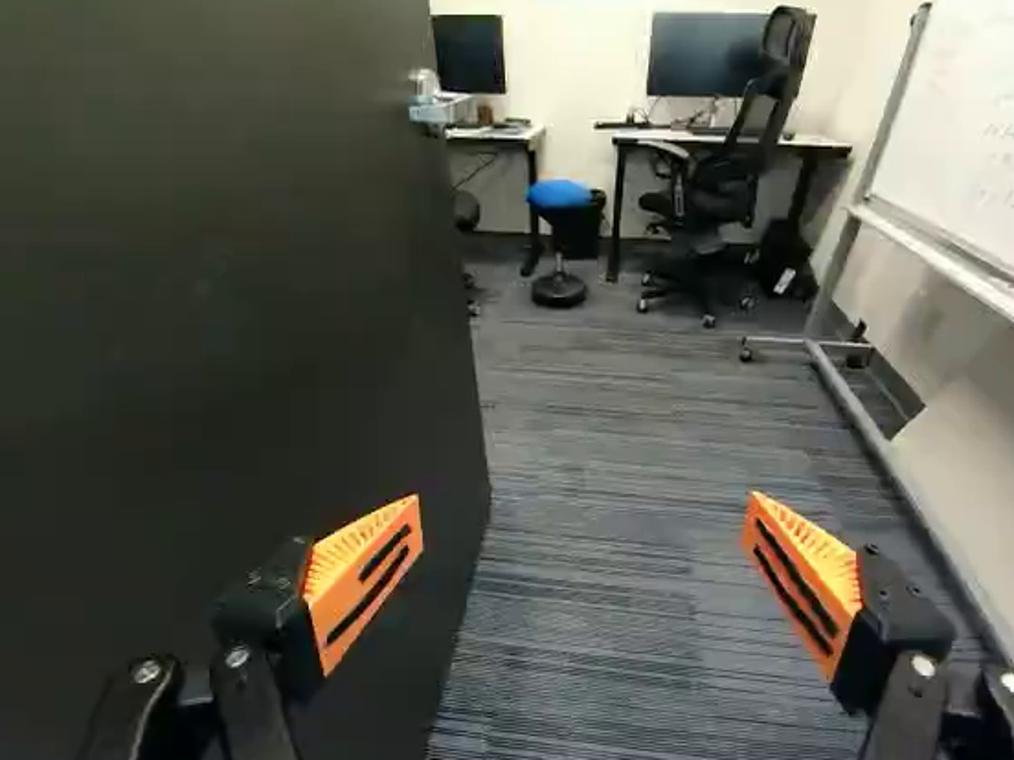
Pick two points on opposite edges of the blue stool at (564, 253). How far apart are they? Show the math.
True size ≈ 61.6 cm
Opposite edges: (564, 180), (564, 307)
Apparent size = 307 - 180 = 127 px
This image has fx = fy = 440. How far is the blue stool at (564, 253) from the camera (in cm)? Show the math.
Depth = focal length · true size / apparent size = 440 · 61.6 / 127 = 213.4 cm
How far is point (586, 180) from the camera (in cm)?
290.6
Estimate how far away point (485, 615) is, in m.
1.060
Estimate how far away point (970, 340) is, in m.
1.400
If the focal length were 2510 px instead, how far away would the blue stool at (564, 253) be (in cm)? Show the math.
Depth = focal length · true size / apparent size = 2510 · 61.6 / 127 = 1217.4 cm
